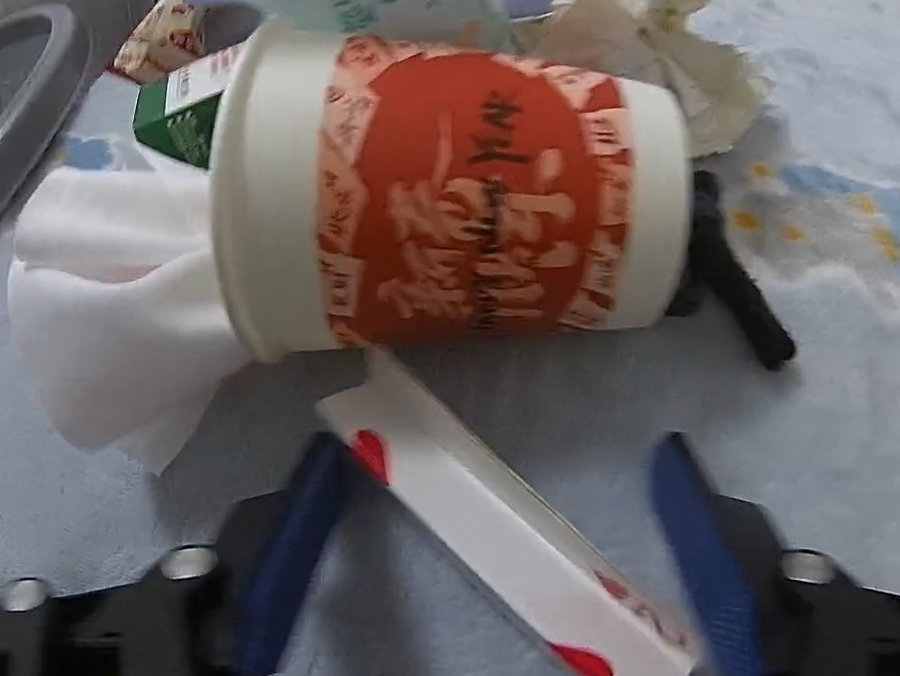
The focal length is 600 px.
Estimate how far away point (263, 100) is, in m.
0.091
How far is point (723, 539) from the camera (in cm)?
8.1
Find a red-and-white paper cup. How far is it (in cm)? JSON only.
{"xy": [398, 192], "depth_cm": 9.4}
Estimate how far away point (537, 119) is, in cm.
9.8
